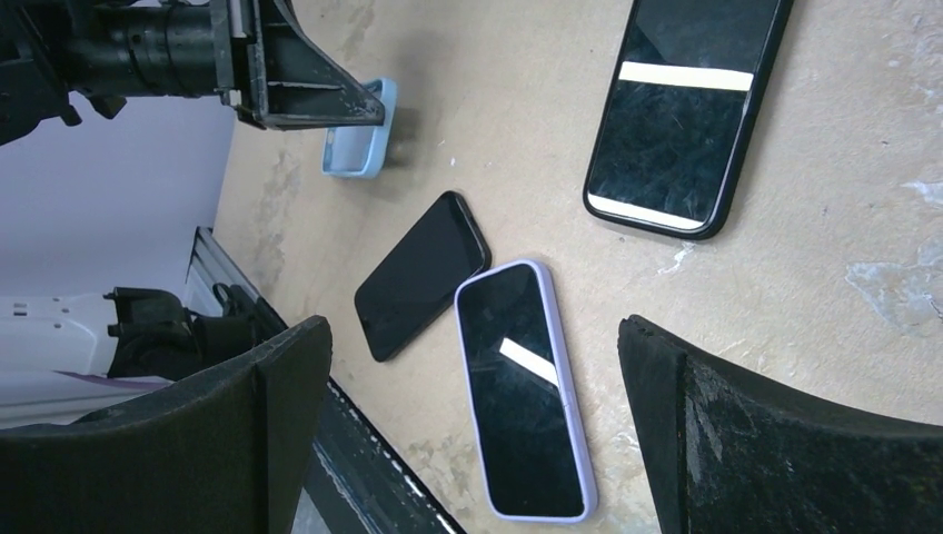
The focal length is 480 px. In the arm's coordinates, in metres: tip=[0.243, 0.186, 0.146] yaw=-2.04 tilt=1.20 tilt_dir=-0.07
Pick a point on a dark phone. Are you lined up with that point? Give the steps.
Dark phone: at (440, 255)
Spot straight below the gripper: (665, 330)
Gap right in the image ~ -0.158 m
Gap up in the image ~ 0.055 m
Image right, in the arm's axes = (cos(yaw), sin(yaw)) = (cos(-2.04), sin(-2.04)) = (-0.452, -0.892)
Image up, in the arm's axes = (-sin(yaw), cos(yaw)) = (0.892, -0.452)
Move = gap right * image right + gap up * image up = -0.158 * (-0.452, -0.892) + 0.055 * (0.892, -0.452) = (0.120, 0.116) m
Goal = tip + move = (0.243, 0.186) + (0.120, 0.116) = (0.363, 0.302) m
Length of the move = sqrt(0.120**2 + 0.116**2) = 0.167 m
Lined up (within 0.02 m)? 0.167 >= 0.02, so no
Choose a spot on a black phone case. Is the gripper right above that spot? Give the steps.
Black phone case: at (705, 233)
Spot straight below the gripper: (665, 330)
Gap right in the image ~ 0.026 m
Gap up in the image ~ 0.044 m
Image right, in the arm's axes = (cos(yaw), sin(yaw)) = (cos(-2.04), sin(-2.04)) = (-0.452, -0.892)
Image up, in the arm's axes = (-sin(yaw), cos(yaw)) = (0.892, -0.452)
Move = gap right * image right + gap up * image up = 0.026 * (-0.452, -0.892) + 0.044 * (0.892, -0.452) = (0.027, -0.043) m
Goal = tip + move = (0.243, 0.186) + (0.027, -0.043) = (0.270, 0.143) m
Length of the move = sqrt(0.027**2 + (-0.043)**2) = 0.051 m
Lined up (within 0.02 m)? 0.051 >= 0.02, so no
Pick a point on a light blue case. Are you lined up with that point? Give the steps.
Light blue case: at (355, 144)
Spot straight below the gripper: (665, 330)
Gap right in the image ~ -0.242 m
Gap up in the image ~ 0.157 m
Image right, in the arm's axes = (cos(yaw), sin(yaw)) = (cos(-2.04), sin(-2.04)) = (-0.452, -0.892)
Image up, in the arm's axes = (-sin(yaw), cos(yaw)) = (0.892, -0.452)
Move = gap right * image right + gap up * image up = -0.242 * (-0.452, -0.892) + 0.157 * (0.892, -0.452) = (0.249, 0.145) m
Goal = tip + move = (0.243, 0.186) + (0.249, 0.145) = (0.492, 0.331) m
Length of the move = sqrt(0.249**2 + 0.145**2) = 0.288 m
Lined up (within 0.02 m)? 0.288 >= 0.02, so no
